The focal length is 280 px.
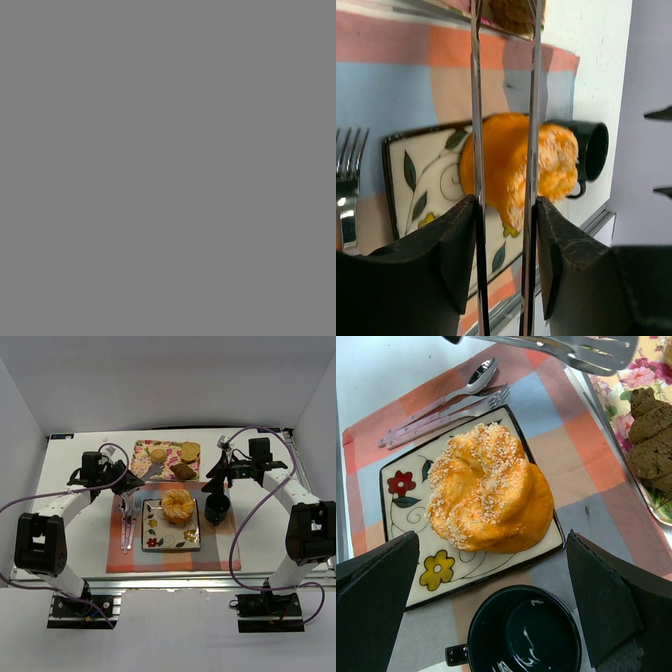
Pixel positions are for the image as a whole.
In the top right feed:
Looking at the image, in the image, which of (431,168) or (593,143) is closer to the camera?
(431,168)

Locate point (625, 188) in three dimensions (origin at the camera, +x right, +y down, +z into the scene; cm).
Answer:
(36.3, 6.0, 80.2)

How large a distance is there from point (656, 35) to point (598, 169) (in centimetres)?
47.5

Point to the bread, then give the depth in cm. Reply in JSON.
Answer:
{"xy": [507, 168], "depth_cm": 24.2}

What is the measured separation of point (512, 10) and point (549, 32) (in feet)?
0.467

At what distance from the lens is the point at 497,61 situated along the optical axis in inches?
12.22

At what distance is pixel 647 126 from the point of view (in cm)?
72.1

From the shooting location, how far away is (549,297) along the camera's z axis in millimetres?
82

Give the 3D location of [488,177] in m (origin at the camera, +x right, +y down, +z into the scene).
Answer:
(-0.014, 0.009, 0.258)

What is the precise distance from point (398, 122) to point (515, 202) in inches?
4.76

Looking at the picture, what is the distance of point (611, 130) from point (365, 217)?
604mm

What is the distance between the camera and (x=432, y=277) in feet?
0.238

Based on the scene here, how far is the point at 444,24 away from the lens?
9.75 inches

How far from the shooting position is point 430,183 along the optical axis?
265 millimetres

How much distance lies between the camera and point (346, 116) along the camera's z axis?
0.202 meters

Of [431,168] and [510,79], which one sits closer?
[431,168]

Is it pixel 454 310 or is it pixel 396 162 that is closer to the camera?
pixel 454 310

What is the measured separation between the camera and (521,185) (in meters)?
0.243
